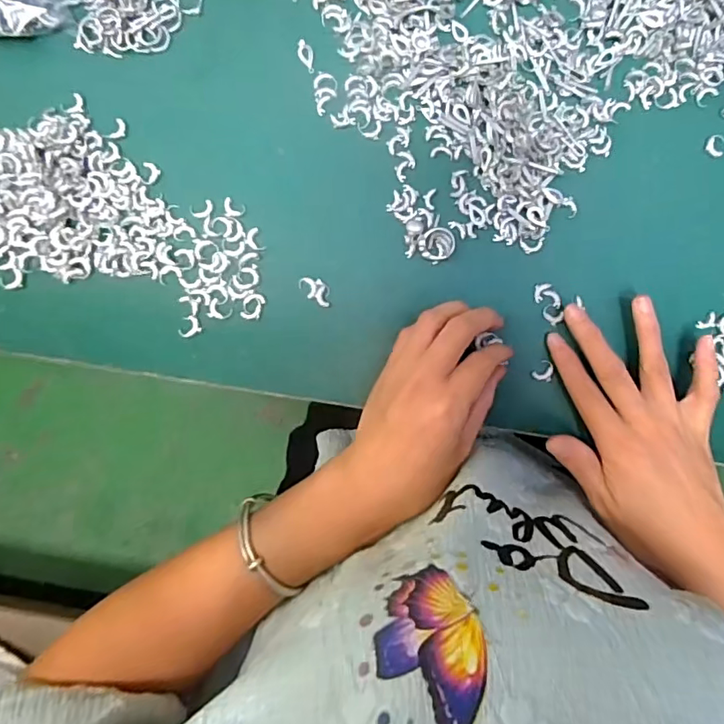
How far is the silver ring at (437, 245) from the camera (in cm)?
33.3
